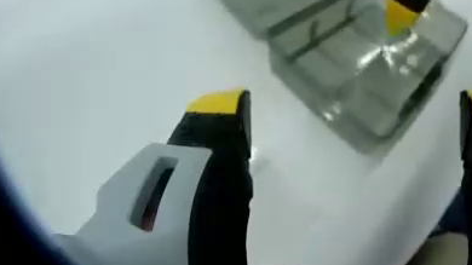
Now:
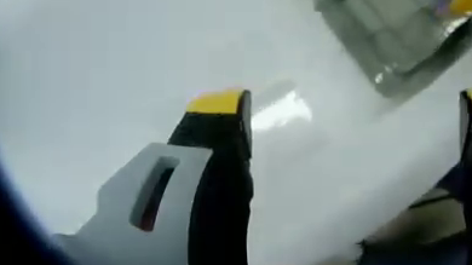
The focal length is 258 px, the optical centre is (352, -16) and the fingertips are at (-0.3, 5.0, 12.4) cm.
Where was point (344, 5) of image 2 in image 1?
[302, 63]
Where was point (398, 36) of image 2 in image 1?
[366, 87]
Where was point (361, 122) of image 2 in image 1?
[348, 186]
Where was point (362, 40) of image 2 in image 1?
[329, 100]
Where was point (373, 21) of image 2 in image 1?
[336, 75]
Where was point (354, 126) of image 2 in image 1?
[341, 191]
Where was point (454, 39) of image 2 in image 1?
[429, 80]
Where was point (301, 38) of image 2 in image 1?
[264, 107]
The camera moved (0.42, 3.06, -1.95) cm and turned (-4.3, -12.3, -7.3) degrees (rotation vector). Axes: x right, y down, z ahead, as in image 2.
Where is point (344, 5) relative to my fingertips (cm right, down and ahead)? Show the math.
Match in image 1: (302, 63)
Lens distortion: too large to triangulate
Depth ≈ 19.8 cm
Right of the camera = (x - centre x) × depth / focal length = (344 - 352) × 19.8 / 258 = -0.6 cm
Down from the camera = (y - centre y) × depth / focal length = (5 - (-16)) × 19.8 / 258 = 1.6 cm
Offset = (right, down, depth) - fingertips = (-0.6, 1.6, 19.8) - (-0.3, 5.0, 12.4) = (-0.3, -3.4, 7.4) cm
Between the fingers? no
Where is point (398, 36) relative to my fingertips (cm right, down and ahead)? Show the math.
Match in image 1: (366, 87)
Lens distortion: too large to triangulate
Depth ≈ 24.1 cm
Right of the camera ≈ 4.5 cm
Down from the camera ≈ 5.0 cm
Offset = (right, down, depth) - fingertips = (4.5, 5.0, 24.1) - (-0.3, 5.0, 12.4) = (4.8, 0.0, 11.7) cm
Between the fingers? no
